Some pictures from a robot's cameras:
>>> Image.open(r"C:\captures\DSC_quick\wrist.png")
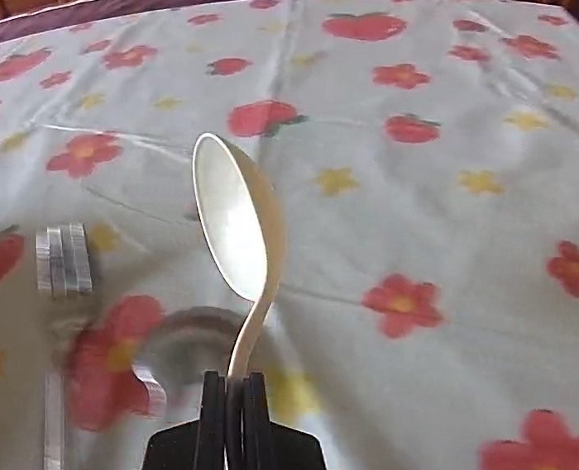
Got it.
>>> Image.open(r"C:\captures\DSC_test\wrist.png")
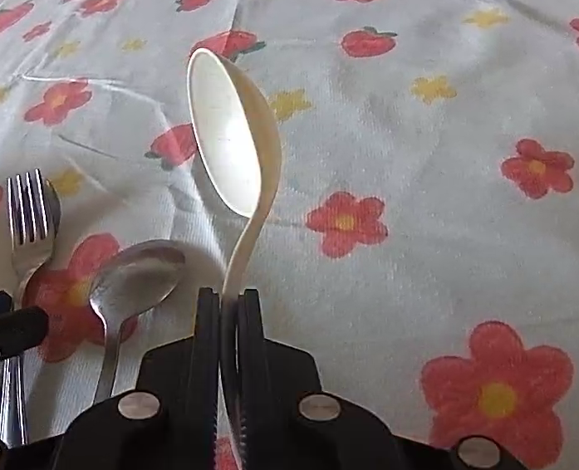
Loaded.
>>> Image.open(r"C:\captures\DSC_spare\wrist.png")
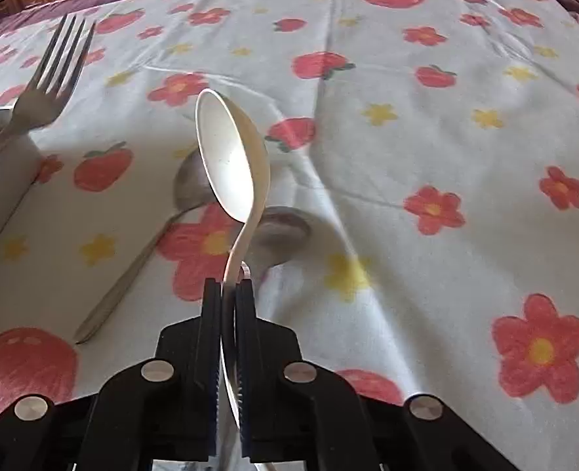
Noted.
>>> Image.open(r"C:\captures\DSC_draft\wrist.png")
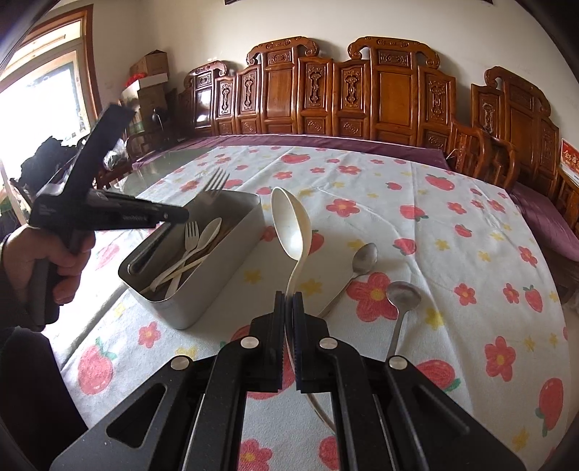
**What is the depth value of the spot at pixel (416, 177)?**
455 mm

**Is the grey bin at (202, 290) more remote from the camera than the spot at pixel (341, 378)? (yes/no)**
Yes

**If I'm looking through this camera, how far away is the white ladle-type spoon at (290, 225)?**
163 mm

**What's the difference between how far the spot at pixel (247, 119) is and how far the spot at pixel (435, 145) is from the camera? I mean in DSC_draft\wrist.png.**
459 mm

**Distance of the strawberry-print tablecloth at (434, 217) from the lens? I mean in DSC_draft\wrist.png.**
329 mm

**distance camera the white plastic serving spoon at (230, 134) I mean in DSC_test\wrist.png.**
162 mm

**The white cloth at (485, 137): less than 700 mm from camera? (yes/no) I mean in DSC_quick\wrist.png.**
Yes

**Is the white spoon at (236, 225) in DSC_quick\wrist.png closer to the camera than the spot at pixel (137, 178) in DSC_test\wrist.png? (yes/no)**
Yes

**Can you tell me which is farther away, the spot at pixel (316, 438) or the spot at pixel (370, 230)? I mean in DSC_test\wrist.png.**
The spot at pixel (370, 230)

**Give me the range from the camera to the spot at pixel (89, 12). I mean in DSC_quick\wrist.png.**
1002 mm

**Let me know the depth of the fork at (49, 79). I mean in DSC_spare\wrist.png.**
151 mm

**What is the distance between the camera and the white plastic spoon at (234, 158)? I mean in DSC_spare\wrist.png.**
159 mm

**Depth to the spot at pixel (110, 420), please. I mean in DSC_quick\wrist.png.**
187 mm

